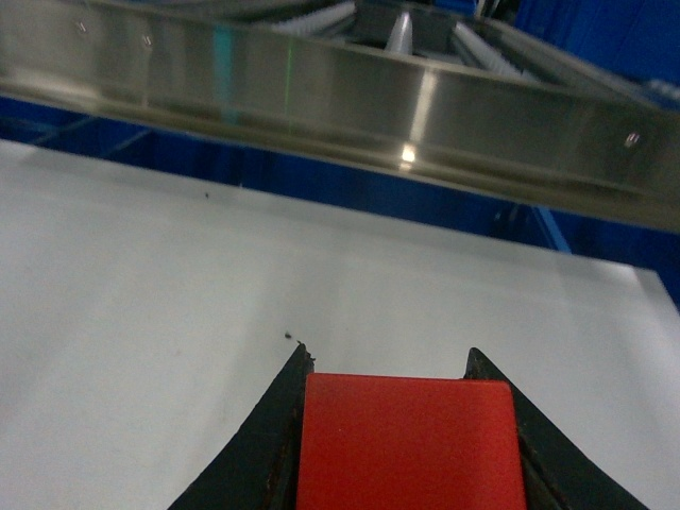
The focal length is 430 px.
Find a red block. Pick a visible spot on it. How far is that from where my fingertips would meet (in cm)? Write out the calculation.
Where the fingertips would meet: pixel (387, 360), depth ≈ 10.1 cm
Red block: pixel (393, 443), depth ≈ 6.7 cm
Ahead = object depth − fingertip depth = 6.7 − 10.1 = -3.4 cm
Right of the fingertips ≈ -0.2 cm
Down from the fingertips ≈ 0.5 cm
Straight-line distance = √(ahead² + right² + down²) = √((-3.4)² + (-0.2)² + 0.5²) = 3.4 cm
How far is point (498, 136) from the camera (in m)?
0.37
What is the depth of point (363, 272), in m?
0.41
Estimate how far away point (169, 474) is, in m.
0.26
